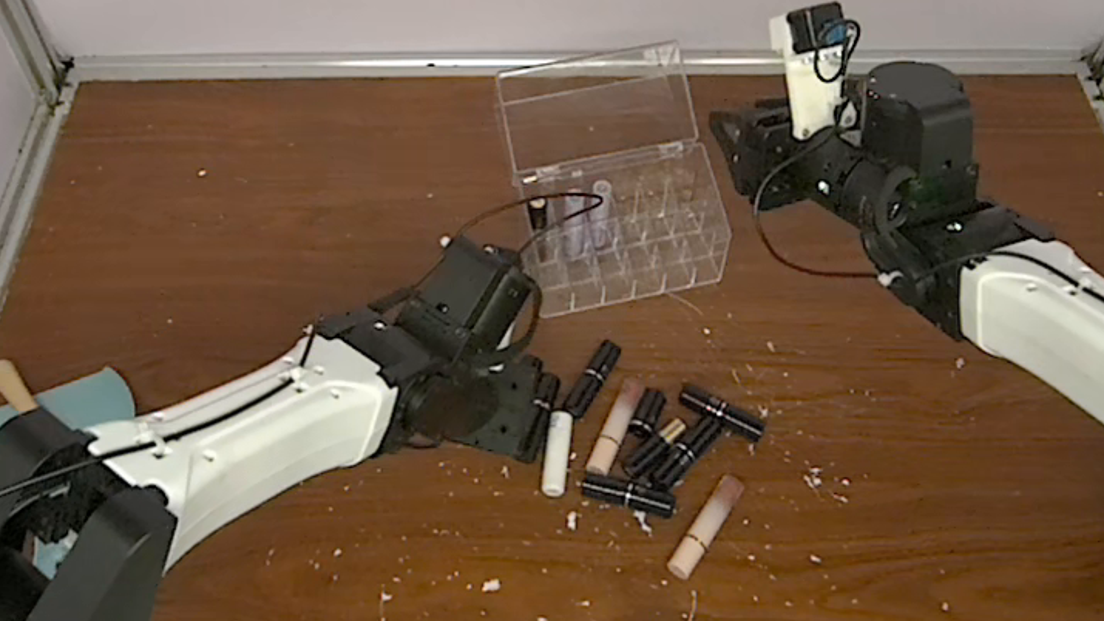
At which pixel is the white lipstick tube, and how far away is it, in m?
(556, 456), 0.931 m
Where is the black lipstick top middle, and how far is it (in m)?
(606, 357), 0.987 m
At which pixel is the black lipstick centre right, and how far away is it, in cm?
(666, 475), 91.7 cm
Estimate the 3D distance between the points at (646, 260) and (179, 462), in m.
0.629
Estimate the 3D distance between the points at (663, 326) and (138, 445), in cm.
61.1
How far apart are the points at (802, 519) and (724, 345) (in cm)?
16.9
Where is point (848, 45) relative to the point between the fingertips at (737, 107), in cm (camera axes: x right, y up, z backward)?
5.1, 3.6, 12.9
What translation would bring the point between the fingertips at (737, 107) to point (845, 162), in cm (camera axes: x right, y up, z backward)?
4.8, -4.5, 13.0
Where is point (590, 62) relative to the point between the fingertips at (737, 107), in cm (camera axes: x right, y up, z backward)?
-10.8, 4.8, -13.7
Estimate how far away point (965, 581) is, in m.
0.877
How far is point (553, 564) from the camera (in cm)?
88.4
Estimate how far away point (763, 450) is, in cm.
94.6
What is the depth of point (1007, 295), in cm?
61.9
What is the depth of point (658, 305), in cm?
104.2
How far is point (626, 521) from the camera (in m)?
0.905
